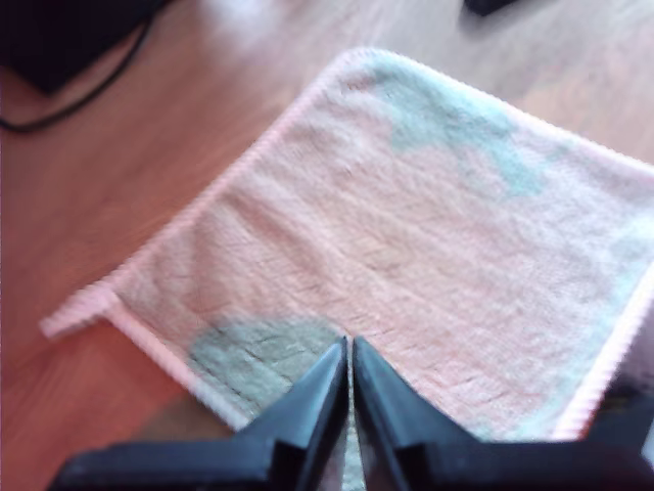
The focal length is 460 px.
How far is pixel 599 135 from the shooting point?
33.2cm

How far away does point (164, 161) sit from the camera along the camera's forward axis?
1.111ft

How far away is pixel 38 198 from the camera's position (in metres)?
0.329

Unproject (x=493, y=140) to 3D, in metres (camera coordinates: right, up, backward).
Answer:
(0.115, 0.080, -0.334)

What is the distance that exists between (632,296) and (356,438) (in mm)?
185

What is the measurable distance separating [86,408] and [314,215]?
0.177m

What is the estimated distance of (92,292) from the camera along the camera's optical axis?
0.295 metres

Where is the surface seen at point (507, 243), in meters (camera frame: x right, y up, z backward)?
(0.111, 0.005, -0.297)

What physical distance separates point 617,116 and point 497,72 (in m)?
0.093

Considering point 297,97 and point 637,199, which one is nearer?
point 637,199

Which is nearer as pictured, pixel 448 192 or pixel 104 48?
pixel 448 192

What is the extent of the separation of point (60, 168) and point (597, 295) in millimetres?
373

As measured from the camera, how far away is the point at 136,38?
39.5 centimetres

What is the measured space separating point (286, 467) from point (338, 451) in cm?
4.9

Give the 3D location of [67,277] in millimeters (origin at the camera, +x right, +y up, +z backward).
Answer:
(-172, -17, -300)

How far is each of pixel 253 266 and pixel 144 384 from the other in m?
0.093

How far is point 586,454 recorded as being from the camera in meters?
0.055

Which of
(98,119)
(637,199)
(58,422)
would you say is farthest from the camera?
(98,119)

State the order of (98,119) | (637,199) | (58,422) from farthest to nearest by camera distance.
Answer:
(98,119) → (637,199) → (58,422)

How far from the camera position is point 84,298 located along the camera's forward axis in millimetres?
294

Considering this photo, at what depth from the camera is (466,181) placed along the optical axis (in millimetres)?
320

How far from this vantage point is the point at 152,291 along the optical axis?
29.4 centimetres

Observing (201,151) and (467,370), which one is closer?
(467,370)
